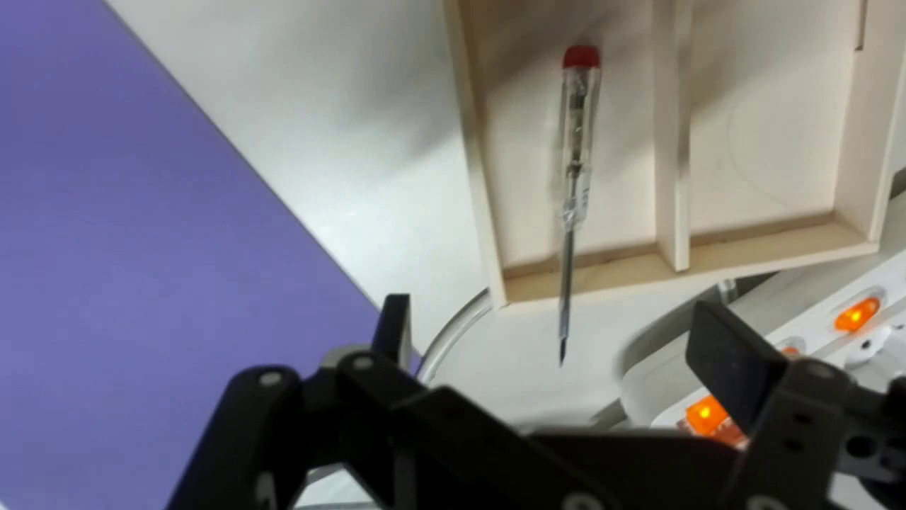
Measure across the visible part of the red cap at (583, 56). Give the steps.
Physical size ≈ 1.5 cm
Edges: (563, 57), (598, 56)
Size in the image = √((598 - 563)² + (57 - 56)²) = 35 px
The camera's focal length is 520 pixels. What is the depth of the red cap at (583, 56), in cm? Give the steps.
Depth = focal length · physical size / size in the image = 520 · 1.5 / 35 = 22.3 cm
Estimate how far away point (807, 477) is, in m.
0.08
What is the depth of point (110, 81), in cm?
21.8
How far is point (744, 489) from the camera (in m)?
0.07
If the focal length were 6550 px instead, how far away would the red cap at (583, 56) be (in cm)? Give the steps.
Depth = focal length · physical size / size in the image = 6550 · 1.5 / 35 = 280.7 cm
